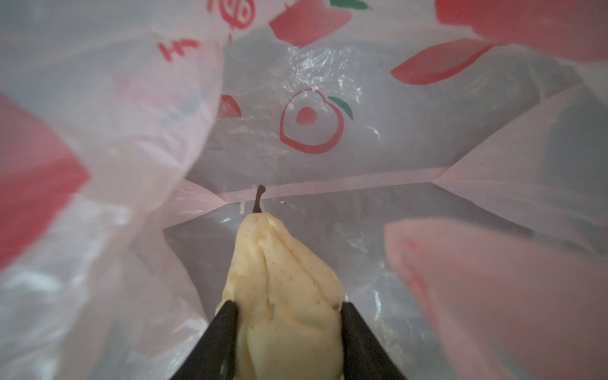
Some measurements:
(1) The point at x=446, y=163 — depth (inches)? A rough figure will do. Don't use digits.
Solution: six inches
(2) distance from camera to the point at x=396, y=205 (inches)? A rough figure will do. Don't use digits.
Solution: six inches
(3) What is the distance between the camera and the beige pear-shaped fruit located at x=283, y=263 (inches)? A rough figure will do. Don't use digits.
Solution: three inches
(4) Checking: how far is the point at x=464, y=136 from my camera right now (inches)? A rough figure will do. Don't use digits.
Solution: six inches
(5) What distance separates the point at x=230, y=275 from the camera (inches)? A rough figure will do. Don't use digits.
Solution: four inches
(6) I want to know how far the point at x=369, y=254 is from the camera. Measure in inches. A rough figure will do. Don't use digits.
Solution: six inches
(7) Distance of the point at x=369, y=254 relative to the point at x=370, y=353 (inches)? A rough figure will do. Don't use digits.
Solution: four inches
